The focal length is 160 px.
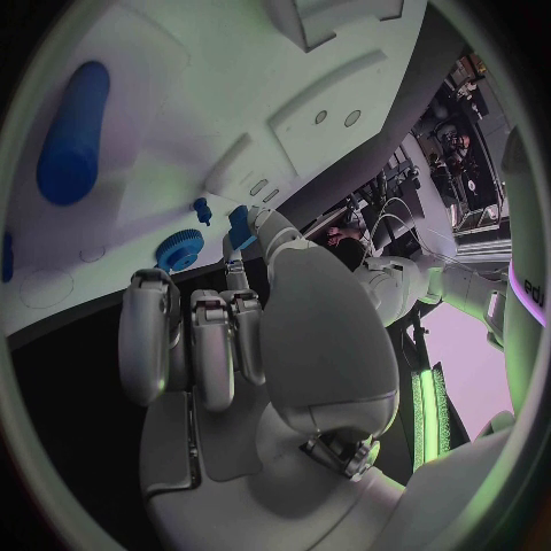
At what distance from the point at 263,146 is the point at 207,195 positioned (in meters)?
0.065

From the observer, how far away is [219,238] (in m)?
0.242

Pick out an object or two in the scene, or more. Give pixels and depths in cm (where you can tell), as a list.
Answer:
- small blue peg [202,208]: 13.3 cm
- small blue block [239,226]

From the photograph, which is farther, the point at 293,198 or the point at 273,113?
the point at 293,198

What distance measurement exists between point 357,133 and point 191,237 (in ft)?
0.776

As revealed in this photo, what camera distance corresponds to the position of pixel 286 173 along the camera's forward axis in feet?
0.569

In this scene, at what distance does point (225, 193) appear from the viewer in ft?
0.447

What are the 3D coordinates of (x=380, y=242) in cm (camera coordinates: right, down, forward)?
(97.8, -23.6, 117.3)

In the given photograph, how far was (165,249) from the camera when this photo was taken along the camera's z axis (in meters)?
0.145

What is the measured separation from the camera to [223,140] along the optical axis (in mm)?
91

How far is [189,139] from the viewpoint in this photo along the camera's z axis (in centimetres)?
7.5

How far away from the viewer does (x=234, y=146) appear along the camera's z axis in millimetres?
101

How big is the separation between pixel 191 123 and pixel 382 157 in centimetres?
47.4

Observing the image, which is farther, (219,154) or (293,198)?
(293,198)

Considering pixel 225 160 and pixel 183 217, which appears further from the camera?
pixel 183 217

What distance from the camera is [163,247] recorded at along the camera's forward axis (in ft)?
0.476

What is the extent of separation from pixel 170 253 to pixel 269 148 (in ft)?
0.448

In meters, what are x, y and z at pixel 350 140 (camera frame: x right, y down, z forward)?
(0.107, -0.146, 0.162)
